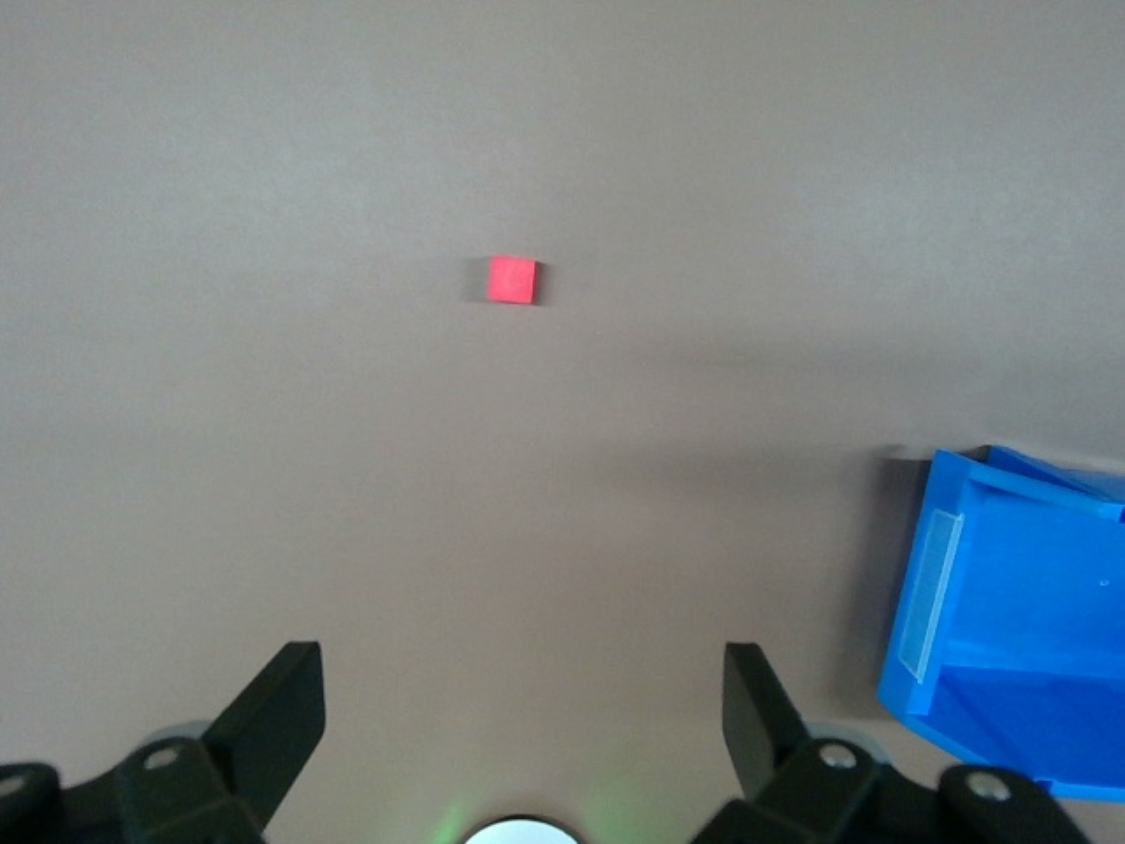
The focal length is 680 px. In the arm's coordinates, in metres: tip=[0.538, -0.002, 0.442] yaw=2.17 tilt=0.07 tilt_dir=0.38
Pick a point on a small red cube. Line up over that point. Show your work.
Small red cube: pixel (510, 273)
Spot straight below the gripper: (564, 419)
Error right in the picture ≈ -0.039 m
Error up in the picture ≈ 0.124 m
Picture right, in the arm's axes = (cos(yaw), sin(yaw)) = (cos(2.17), sin(2.17)) = (-0.564, 0.826)
Picture up, in the arm's axes = (-sin(yaw), cos(yaw)) = (-0.826, -0.564)
Move = error right * picture right + error up * picture up = -0.039 * (-0.564, 0.826) + 0.124 * (-0.826, -0.564) = (-0.080, -0.102) m
Target = tip + move = (0.538, -0.002) + (-0.080, -0.102) = (0.458, -0.104) m
Length of the move = sqrt((-0.080)^2 + (-0.102)^2) = 0.130 m
Lined up to begin with (within 0.02 m)? 0.130 >= 0.02, so no
